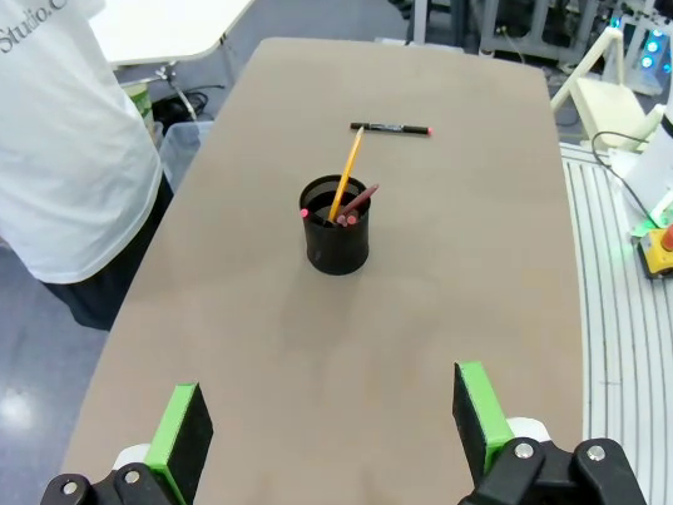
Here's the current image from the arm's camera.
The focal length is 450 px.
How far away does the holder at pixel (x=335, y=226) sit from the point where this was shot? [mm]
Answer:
508
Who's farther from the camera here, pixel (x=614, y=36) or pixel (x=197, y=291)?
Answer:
pixel (x=614, y=36)
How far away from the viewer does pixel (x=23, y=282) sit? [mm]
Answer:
1707
